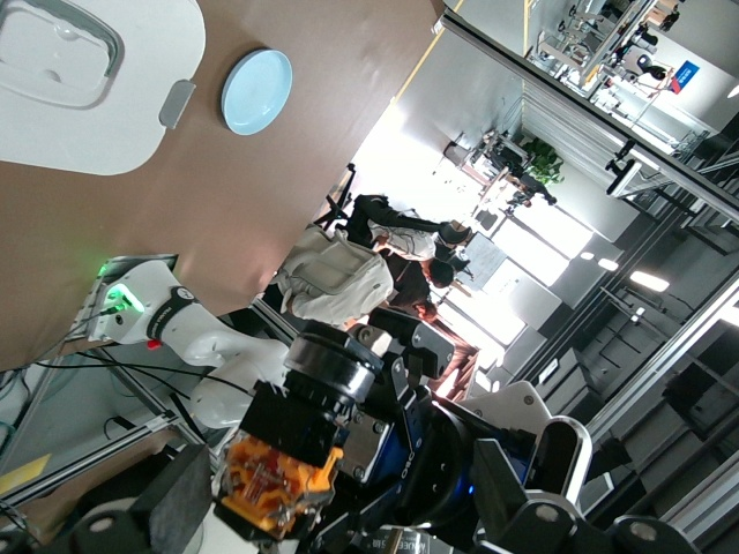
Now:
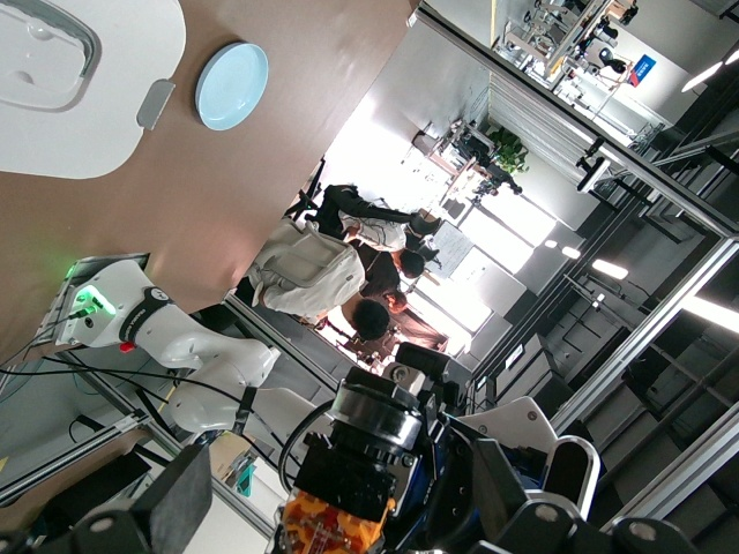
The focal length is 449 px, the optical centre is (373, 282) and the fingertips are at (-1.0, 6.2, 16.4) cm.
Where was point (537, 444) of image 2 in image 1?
[529, 427]
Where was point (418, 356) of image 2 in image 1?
[389, 320]
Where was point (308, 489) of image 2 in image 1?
[252, 432]
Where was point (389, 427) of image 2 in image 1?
[340, 377]
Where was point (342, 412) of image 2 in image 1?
[294, 360]
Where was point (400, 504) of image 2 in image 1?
[368, 470]
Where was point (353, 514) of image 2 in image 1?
[292, 456]
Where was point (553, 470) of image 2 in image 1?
[541, 450]
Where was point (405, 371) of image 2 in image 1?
[371, 331]
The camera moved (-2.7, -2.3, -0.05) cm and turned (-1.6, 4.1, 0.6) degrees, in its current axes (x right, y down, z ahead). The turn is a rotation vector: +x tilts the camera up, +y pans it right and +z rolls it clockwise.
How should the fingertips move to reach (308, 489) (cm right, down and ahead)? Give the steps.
In image 1: (252, 432)
Lens distortion: small
With the camera's turn undone = (252, 432) rotated by (1.6, -4.1, -0.6) degrees = (220, 423)
Shift in x = 220 - 308 = -88 px
Pixels from centre = 220 - 373 = -153 px
Depth = (focal length * move right - pixels from centre * move ahead) / shift = (449 * (-2.7) - (-153) * (-0.05)) / (-88) = (-1212.3 - 7.65) / (-88) = -1219.95 / (-88) = 13.9 cm
Right of the camera = (x - centre x) * depth / focal length = (308 - 373) * 13.9 / 449 = -2.0 cm
Down from the camera = (y - centre y) * depth / focal length = (489 - 282) * 13.9 / 449 = 6.4 cm
Offset = (right, down, depth) - fingertips = (-2.0, 6.4, 13.9) - (-1.0, 6.2, 16.4) = (-1.0, 0.2, -2.5) cm
Between the fingers? maybe
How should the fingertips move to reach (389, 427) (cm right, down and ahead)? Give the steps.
In image 1: (340, 377)
Lens distortion: small
With the camera's turn undone = (340, 377) rotated by (1.6, -4.1, -0.6) degrees = (309, 365)
Shift in x = 309 - 389 = -80 px
Pixels from centre = 309 - 373 = -64 px
Depth = (focal length * move right - pixels from centre * move ahead) / shift = (449 * (-2.7) - (-64) * (-0.05)) / (-80) = (-1212.3 - 3.2) / (-80) = -1215.5 / (-80) = 15.2 cm
Right of the camera = (x - centre x) * depth / focal length = (389 - 373) * 15.2 / 449 = 0.5 cm
Down from the camera = (y - centre y) * depth / focal length = (427 - 282) * 15.2 / 449 = 4.9 cm
Offset = (right, down, depth) - fingertips = (0.5, 4.9, 15.2) - (-1.0, 6.2, 16.4) = (1.5, -1.3, -1.2) cm
Between the fingers? maybe
